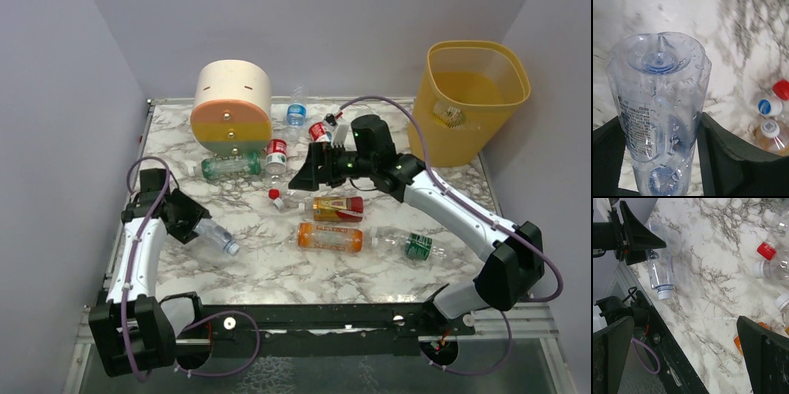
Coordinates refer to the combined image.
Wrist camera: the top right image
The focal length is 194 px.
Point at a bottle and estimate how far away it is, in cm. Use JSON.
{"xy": [659, 93], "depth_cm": 10.1}
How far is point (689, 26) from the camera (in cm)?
20.5
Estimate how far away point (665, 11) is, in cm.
18.6
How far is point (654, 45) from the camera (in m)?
0.12
